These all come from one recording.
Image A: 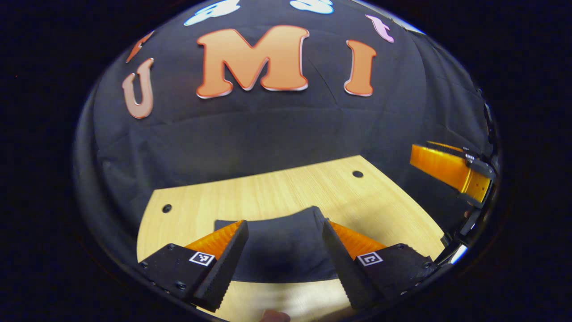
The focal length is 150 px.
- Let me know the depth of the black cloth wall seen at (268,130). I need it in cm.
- 51.2cm
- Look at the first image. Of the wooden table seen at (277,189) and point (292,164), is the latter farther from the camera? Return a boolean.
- True
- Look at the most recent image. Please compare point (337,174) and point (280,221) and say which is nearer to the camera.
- Point (280,221)
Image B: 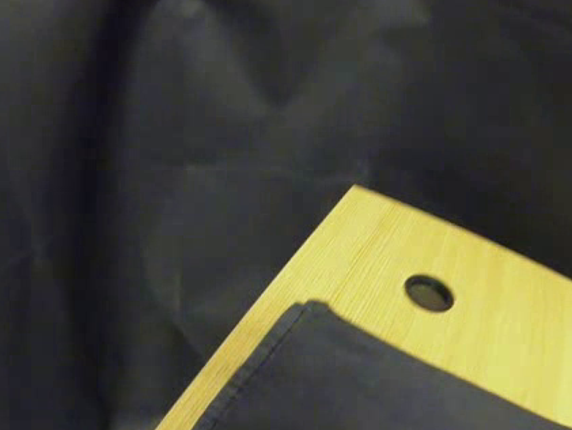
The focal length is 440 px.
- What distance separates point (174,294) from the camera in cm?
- 77.4cm
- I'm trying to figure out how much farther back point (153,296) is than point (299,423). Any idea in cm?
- 48.3cm
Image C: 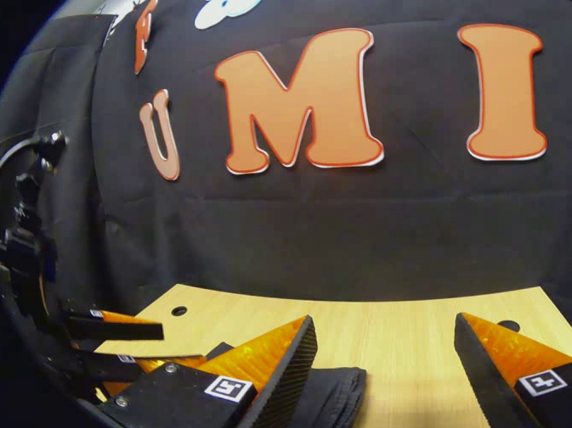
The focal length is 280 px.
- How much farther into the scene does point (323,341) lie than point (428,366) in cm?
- 15.9cm
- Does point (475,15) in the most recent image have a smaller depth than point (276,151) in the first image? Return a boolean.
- True
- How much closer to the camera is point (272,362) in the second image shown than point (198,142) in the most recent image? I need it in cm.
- 31.0cm
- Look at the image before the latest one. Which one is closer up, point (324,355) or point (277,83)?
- Point (324,355)
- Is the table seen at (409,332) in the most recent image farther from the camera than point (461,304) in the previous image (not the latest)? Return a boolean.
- True
